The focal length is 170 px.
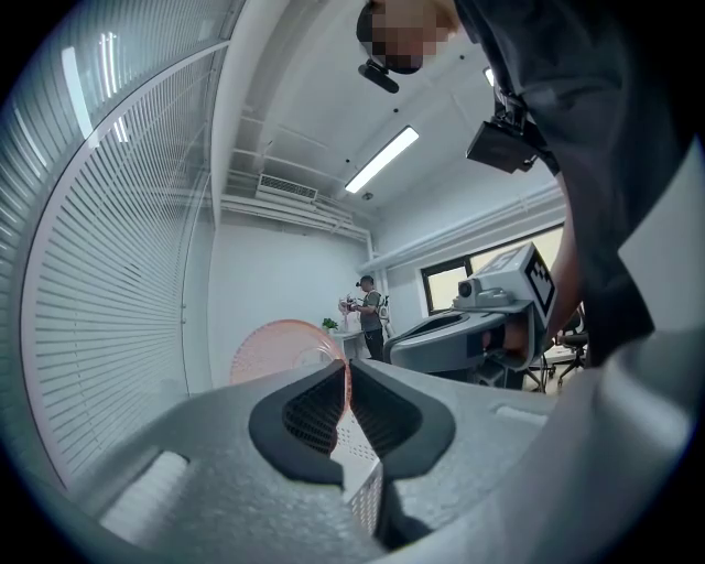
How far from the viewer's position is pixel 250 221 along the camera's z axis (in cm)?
242.7

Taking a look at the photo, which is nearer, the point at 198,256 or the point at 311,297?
the point at 198,256

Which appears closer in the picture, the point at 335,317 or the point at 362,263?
the point at 335,317

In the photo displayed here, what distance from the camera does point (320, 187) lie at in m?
2.782

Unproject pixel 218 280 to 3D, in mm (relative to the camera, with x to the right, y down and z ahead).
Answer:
(-1766, -30, 1973)

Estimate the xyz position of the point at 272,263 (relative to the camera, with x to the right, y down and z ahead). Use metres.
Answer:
(-1.182, -0.301, 2.531)

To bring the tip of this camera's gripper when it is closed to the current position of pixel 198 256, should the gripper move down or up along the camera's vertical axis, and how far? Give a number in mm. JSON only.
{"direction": "up", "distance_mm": 300}

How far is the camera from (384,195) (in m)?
3.043

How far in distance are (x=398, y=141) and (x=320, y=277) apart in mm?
2364

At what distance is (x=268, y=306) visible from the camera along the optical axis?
2.359 metres

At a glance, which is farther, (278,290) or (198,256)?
(278,290)

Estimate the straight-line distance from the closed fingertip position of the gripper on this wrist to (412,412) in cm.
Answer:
5.9

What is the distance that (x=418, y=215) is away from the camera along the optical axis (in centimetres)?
281.8

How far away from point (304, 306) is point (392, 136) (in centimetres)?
294.1

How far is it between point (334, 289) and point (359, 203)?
72.33 inches

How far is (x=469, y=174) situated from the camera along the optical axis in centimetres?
202.0

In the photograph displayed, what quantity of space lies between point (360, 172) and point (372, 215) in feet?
5.139

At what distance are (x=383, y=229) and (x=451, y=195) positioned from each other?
1.500 m

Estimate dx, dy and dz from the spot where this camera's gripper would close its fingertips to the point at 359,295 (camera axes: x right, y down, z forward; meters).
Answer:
(0.270, 0.226, 3.351)

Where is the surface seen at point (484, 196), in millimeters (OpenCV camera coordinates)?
(2063, -1290, 1903)

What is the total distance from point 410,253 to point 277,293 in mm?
2319

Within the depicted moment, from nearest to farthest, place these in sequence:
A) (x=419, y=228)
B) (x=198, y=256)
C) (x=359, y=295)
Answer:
(x=198, y=256)
(x=419, y=228)
(x=359, y=295)

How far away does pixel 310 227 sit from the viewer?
3097 millimetres

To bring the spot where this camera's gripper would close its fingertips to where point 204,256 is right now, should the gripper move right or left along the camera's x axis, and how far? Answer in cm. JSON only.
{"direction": "left", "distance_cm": 154.3}

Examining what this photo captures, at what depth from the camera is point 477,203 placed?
1.992 metres

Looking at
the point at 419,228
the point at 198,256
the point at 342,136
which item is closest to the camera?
the point at 198,256

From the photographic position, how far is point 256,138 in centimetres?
167.7
